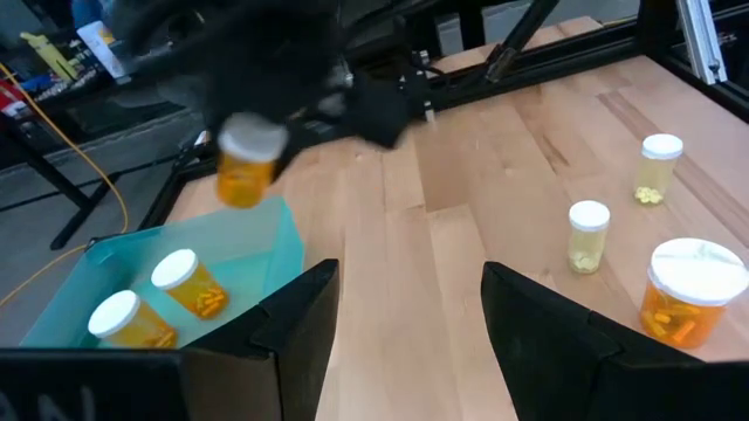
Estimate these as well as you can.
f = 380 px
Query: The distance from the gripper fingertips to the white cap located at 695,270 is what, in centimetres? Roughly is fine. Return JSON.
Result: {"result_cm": 21}
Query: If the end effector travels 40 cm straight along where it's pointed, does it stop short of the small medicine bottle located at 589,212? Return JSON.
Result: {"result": false}
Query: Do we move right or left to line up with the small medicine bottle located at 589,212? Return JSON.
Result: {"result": "right"}
